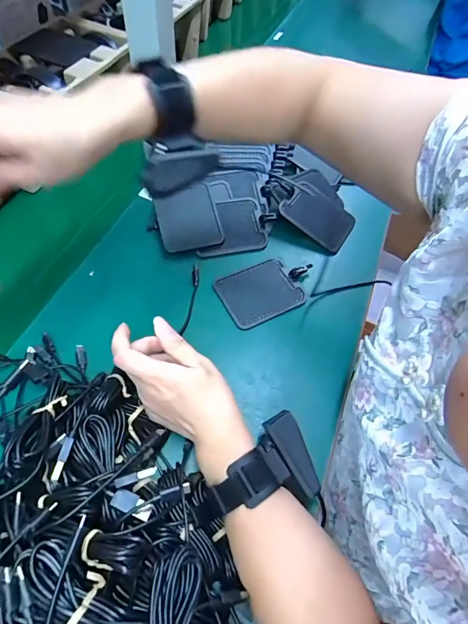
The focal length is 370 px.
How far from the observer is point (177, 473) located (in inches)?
12.84

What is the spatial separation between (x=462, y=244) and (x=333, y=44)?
1119mm

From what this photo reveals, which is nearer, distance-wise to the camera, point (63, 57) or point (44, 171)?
point (44, 171)

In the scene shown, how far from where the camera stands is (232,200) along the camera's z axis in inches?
19.94

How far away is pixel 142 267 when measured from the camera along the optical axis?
46.2cm

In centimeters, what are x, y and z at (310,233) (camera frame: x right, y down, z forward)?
(10.2, -10.5, 49.1)

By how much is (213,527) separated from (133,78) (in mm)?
357

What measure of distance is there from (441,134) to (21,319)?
449mm

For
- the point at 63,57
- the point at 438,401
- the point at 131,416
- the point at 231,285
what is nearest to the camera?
the point at 438,401

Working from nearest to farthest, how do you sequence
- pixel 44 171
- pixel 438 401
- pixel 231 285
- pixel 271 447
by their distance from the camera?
pixel 438 401 < pixel 44 171 < pixel 271 447 < pixel 231 285

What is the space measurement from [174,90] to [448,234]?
215 millimetres

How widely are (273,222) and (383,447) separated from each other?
1.056 ft

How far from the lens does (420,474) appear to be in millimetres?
232

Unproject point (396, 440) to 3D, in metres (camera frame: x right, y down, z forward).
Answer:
(0.116, 0.092, 0.262)

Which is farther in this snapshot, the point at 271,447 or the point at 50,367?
the point at 50,367

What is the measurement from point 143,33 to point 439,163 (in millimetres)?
334

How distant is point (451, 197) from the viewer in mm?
234

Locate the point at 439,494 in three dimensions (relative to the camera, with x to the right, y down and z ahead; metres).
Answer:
(0.121, 0.107, 0.215)

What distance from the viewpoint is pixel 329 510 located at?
1.385ft

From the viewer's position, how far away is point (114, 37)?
0.56 m

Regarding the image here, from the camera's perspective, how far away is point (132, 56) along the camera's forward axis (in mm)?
411

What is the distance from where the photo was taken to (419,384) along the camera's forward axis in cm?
25.3

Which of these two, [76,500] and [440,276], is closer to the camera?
[440,276]
